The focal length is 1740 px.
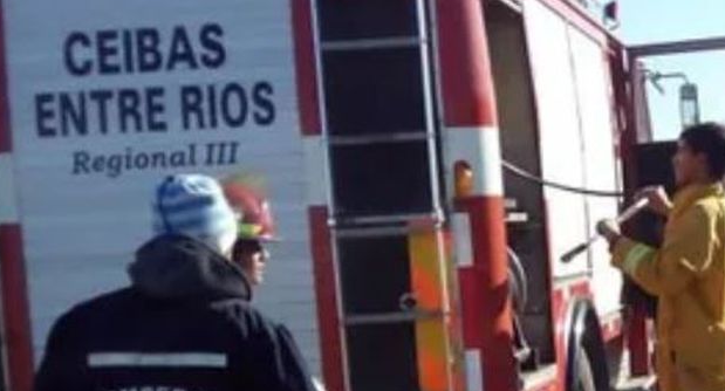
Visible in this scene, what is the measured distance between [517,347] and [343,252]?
899 millimetres

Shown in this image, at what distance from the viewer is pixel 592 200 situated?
33.0 feet

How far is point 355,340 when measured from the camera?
6850 millimetres

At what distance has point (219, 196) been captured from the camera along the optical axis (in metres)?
4.34

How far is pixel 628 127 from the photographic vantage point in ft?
40.0

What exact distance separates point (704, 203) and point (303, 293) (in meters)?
1.67

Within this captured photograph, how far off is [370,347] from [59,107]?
1.55 m

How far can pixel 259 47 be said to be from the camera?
696cm

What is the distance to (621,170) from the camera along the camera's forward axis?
11.7 m

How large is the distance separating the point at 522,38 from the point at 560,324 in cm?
142

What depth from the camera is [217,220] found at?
430 cm

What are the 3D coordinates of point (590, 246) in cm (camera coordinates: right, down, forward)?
(130, 29, 983)

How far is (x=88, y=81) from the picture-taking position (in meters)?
7.00

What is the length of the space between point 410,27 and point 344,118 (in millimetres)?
437

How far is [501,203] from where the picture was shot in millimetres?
6963

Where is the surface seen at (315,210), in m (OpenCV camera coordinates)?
(-0.18, 0.06, 6.85)

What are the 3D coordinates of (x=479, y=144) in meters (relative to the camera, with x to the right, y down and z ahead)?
(0.46, -0.20, 6.80)

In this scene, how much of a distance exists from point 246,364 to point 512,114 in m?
4.99
